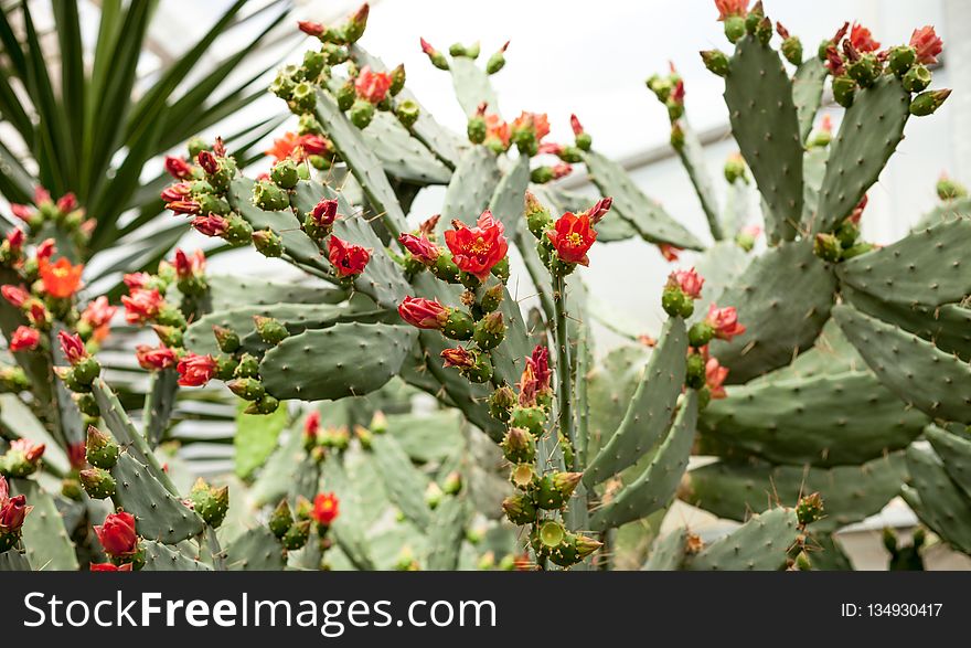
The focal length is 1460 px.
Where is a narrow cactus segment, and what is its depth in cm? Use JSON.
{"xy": [811, 420], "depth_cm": 167.7}
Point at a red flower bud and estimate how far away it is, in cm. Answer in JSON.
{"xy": [477, 245], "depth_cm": 118.1}
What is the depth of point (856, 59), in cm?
147.3
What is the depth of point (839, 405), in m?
1.677
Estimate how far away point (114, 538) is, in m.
1.219
